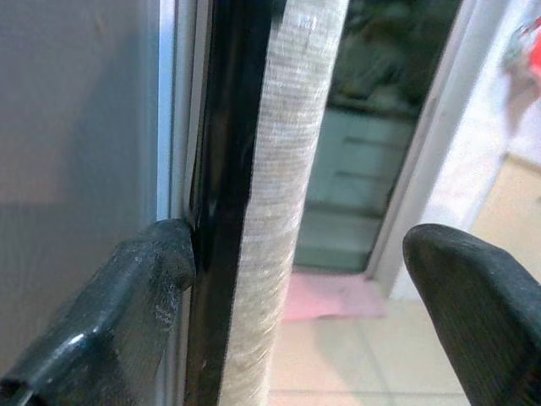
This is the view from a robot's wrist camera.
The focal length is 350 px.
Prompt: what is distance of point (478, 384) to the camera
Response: 6.8 cm

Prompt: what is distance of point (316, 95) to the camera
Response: 8.1 cm

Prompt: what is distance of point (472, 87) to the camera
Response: 101.3 cm

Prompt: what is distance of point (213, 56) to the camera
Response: 7.2 cm

